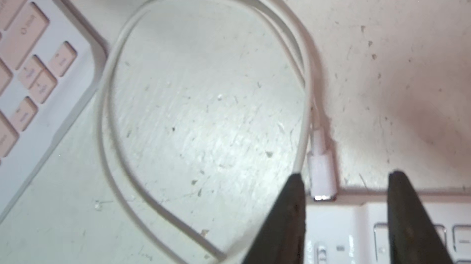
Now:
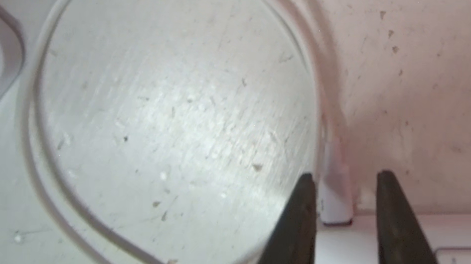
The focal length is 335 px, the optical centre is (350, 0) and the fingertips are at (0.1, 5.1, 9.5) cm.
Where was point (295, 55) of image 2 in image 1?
[290, 62]
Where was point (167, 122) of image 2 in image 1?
[203, 116]
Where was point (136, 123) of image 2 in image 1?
[181, 116]
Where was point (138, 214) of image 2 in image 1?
[181, 190]
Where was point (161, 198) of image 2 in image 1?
[198, 178]
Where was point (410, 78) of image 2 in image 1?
[387, 80]
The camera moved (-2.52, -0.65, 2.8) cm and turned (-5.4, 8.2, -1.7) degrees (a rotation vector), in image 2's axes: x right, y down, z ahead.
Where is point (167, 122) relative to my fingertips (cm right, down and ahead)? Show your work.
Same point in image 1: (203, 116)
Lens distortion: small
With the camera's turn undone = (203, 116) rotated by (5.4, -8.2, 1.7) degrees = (144, 84)
Disparity in y = 84 - 122 = -38 px
Pixels from centre = 84 - 0 = 84 px
Depth = (focal length × move down - pixels from centre × move ahead) / disparity = (335 × (-0.65) - 84 × 2.8) / (-38) = (-217.75 - 235.2) / (-38) = -452.95 / (-38) = 11.9 cm
Right of the camera ≈ -6.5 cm
Down from the camera ≈ 4.0 cm
From the fingertips = (right, down, depth) - fingertips = (-6.5, 4.0, 11.9) - (0.1, 5.1, 9.5) = (-6.6, -1.1, 2.4) cm
Between the fingers? no
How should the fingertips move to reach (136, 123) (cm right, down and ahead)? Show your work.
Same point in image 1: (181, 116)
Lens distortion: small
With the camera's turn undone = (181, 116) rotated by (5.4, -8.2, 1.7) degrees = (119, 84)
Disparity in y = 84 - 123 = -39 px
Pixels from centre = 84 - 0 = 84 px
Depth = (focal length × move down - pixels from centre × move ahead) / disparity = (335 × (-0.65) - 84 × 2.8) / (-39) = (-217.75 - 235.2) / (-39) = -452.95 / (-39) = 11.6 cm
Right of the camera ≈ -7.4 cm
Down from the camera ≈ 4.0 cm
From the fingertips = (right, down, depth) - fingertips = (-7.4, 4.0, 11.6) - (0.1, 5.1, 9.5) = (-7.5, -1.1, 2.1) cm
Between the fingers? no
